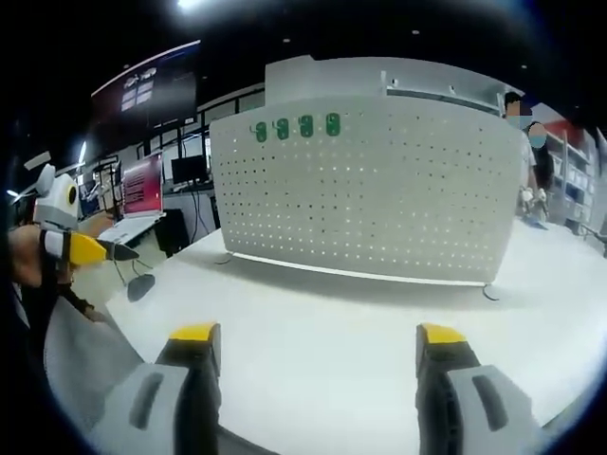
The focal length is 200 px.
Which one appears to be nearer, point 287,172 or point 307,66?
point 287,172

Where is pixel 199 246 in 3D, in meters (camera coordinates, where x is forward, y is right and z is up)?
(0.600, -0.395, -0.048)

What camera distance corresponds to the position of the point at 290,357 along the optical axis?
0.247 metres

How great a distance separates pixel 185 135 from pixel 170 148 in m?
0.590

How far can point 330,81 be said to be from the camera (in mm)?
2244

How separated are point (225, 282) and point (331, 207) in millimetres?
292

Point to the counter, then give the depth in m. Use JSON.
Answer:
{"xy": [331, 341], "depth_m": 0.274}

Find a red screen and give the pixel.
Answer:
[140,183]

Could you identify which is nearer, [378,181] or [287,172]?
[378,181]

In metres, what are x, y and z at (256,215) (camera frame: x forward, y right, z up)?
(0.459, -0.140, 0.041)

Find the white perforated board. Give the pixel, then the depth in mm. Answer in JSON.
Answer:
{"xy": [365, 194], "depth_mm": 361}

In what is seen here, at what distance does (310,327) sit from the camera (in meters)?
0.303

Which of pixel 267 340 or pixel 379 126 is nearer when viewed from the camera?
pixel 267 340

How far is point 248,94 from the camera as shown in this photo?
10.320 ft

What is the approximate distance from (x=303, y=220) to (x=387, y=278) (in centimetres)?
22.2

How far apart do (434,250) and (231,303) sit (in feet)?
1.377

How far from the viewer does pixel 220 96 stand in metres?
3.173

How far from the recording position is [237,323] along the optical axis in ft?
1.006

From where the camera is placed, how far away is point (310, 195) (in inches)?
15.63

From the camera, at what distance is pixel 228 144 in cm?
41.1
